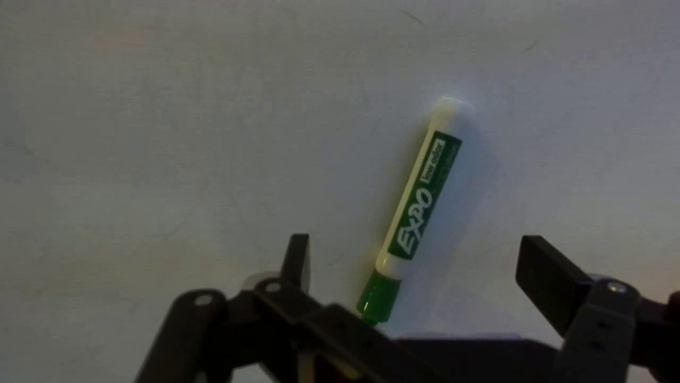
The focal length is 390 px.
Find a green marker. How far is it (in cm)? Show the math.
Location: (440, 147)
Opposite edges: (398, 205), (429, 218)
Size in the image = √((429 − 398)² + (218 − 205)²) = 34 px
Actual size ≈ 1.7 cm
Distance = focal length × actual size ÷ size in the image = 390 × 1.7 ÷ 34 = 19.5 cm
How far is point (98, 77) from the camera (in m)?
0.202
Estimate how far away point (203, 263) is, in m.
0.216
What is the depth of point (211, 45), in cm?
20.0
